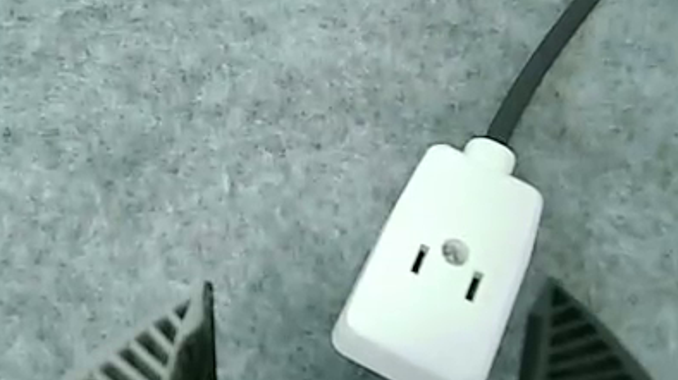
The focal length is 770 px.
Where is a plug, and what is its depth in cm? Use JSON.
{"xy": [424, 320], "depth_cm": 14.9}
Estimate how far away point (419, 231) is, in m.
0.16
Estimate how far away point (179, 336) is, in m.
0.11
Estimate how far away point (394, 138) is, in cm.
18.7
